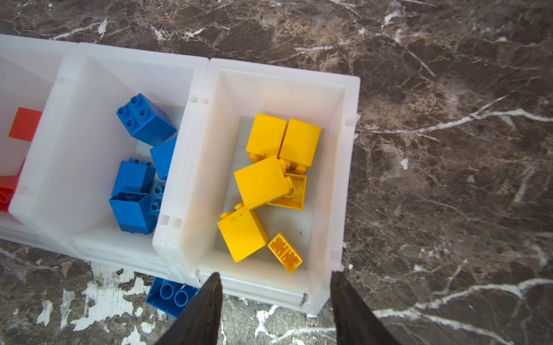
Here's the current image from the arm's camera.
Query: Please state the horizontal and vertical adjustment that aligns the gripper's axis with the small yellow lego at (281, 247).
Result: right: 0.8 centimeters, down: 5.5 centimeters
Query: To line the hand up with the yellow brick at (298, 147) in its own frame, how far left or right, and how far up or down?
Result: right: 2.5 centimeters, up: 2.3 centimeters
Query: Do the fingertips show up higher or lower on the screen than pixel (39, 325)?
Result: higher
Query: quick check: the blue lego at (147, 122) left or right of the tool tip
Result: left
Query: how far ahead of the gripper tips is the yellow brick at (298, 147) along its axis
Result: approximately 11.4 centimeters
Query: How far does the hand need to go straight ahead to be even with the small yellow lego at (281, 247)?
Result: approximately 7.3 centimeters
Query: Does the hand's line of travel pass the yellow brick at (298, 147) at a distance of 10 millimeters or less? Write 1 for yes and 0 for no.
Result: 0
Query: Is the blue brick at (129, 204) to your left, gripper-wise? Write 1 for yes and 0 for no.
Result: 1
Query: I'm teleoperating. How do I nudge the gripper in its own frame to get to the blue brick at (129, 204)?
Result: left: 13.8 centimeters, down: 2.3 centimeters, forward: 9.4 centimeters
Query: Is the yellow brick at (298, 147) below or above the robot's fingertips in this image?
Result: above
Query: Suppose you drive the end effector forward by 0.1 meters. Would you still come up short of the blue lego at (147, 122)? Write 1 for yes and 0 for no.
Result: 1
